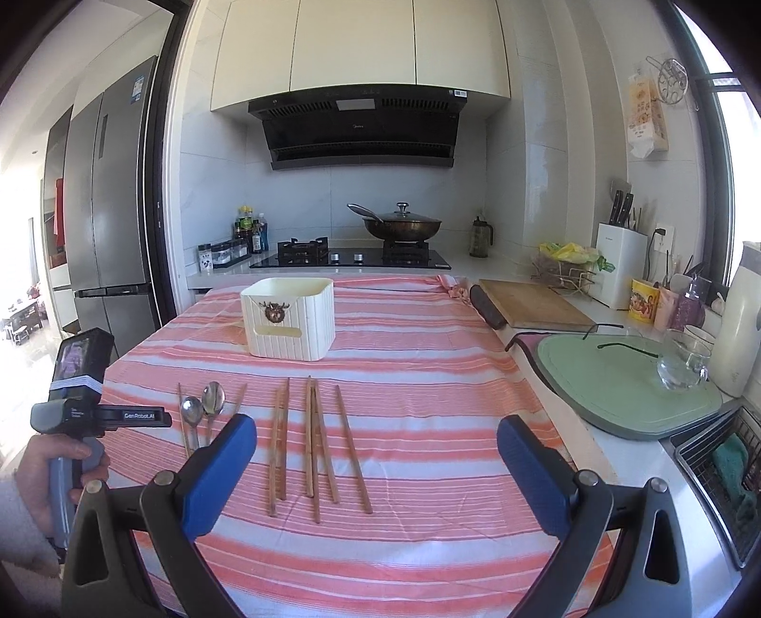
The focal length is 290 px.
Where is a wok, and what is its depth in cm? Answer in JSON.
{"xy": [400, 226], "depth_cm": 102.2}
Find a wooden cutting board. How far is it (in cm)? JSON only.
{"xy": [527, 305], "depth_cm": 58.7}
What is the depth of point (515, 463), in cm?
9.5
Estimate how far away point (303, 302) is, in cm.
47.4
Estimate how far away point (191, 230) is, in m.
0.942
